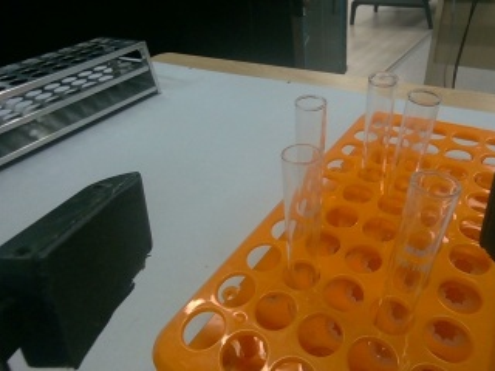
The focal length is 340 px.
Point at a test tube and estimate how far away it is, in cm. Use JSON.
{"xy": [300, 155], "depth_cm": 12.8}
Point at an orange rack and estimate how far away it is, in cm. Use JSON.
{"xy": [252, 325], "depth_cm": 14.3}
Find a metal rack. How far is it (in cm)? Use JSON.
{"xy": [31, 99], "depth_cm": 37.2}
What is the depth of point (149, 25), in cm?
102.1
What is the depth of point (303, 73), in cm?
56.8
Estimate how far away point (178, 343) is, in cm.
13.9
